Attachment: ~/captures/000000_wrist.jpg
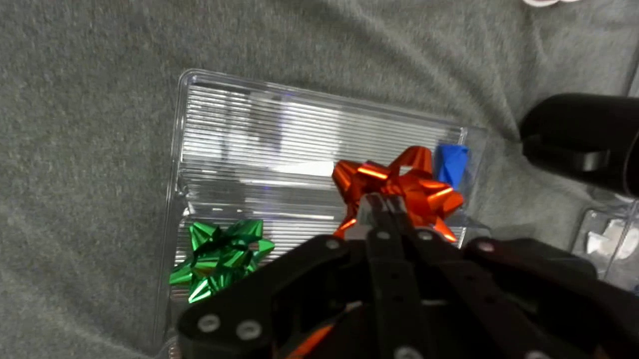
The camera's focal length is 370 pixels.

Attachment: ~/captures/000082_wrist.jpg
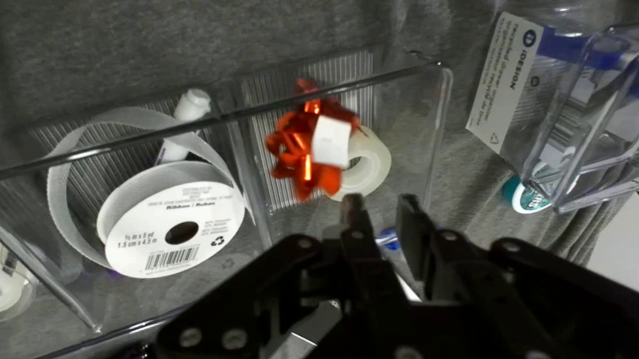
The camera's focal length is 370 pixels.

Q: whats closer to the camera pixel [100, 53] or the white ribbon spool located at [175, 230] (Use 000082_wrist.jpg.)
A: Of the two, pixel [100, 53] and the white ribbon spool located at [175, 230], the one nearest the camera is pixel [100, 53].
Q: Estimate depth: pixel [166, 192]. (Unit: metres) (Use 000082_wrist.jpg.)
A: The camera is separated from pixel [166, 192] by 0.200 m.
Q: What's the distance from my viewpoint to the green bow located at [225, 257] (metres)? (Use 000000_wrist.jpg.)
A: The camera is separated from the green bow located at [225, 257] by 0.215 m.
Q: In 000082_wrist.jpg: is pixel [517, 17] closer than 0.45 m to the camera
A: Yep.
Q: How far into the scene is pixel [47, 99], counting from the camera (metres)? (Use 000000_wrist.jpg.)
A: Relative to the camera, pixel [47, 99] sits at a depth of 0.218 m.
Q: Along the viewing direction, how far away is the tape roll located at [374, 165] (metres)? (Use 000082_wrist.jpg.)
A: The tape roll located at [374, 165] has a depth from the camera of 0.265 m.
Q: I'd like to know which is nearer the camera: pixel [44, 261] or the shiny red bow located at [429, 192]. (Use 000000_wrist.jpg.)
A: Looking at pixel [44, 261] and the shiny red bow located at [429, 192], the camera sits closer to the shiny red bow located at [429, 192].
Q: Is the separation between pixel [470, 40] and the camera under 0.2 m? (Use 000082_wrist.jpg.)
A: Nope.
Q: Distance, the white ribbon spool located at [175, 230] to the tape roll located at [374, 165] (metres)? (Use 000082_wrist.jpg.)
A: The Euclidean distance from the white ribbon spool located at [175, 230] to the tape roll located at [374, 165] measures 0.141 m.
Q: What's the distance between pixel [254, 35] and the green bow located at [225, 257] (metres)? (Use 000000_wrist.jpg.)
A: The segment joining pixel [254, 35] and the green bow located at [225, 257] has a length of 0.151 m.
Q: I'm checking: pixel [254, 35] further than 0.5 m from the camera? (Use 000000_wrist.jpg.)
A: Nope.
